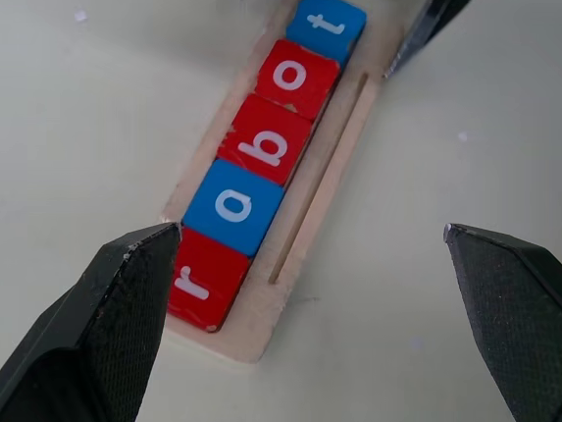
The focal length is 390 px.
**Of the letter blocks seen at (264, 136) and point (151, 342), which is a longer way from the camera?**
the letter blocks seen at (264, 136)

**Compute the depth of the wooden tray seen at (310, 229) in camera coordinates.**
15.8 centimeters

**I'd like the distance from the camera to point (43, 216).**
15.3 centimeters

